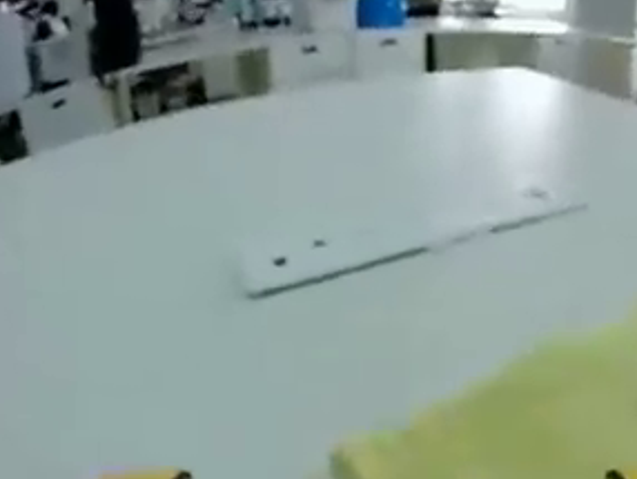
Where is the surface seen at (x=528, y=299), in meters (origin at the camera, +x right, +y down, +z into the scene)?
(0.131, 0.037, 0.274)

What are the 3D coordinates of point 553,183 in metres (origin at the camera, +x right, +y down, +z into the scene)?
(0.228, -0.058, 0.422)

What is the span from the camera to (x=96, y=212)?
48.2 cm

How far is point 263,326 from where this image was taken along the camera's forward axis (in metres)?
0.283

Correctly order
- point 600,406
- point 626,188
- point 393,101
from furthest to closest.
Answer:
point 393,101 > point 626,188 > point 600,406

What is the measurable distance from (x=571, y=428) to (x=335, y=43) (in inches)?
84.10

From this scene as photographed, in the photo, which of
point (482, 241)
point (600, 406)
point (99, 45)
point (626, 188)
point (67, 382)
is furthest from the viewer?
point (99, 45)

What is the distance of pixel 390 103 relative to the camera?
0.733 meters

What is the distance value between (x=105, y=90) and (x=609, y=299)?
1967mm

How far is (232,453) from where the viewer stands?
0.203 metres

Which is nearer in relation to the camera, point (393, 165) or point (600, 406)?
point (600, 406)

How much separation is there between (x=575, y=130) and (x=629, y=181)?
7.16 inches

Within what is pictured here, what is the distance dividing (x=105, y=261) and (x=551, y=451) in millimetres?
360

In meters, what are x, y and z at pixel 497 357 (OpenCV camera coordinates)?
(0.095, 0.063, 0.234)

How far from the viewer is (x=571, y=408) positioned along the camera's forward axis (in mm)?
191

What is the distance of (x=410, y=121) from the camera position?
2.076ft

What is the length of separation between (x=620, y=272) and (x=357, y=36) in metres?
2.052

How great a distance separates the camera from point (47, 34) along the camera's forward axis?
2950mm

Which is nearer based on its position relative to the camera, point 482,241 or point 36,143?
point 482,241

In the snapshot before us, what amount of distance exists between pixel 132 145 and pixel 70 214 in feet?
0.787

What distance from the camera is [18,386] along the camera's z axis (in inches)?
9.99

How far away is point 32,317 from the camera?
32.1 cm

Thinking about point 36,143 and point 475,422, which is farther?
point 36,143
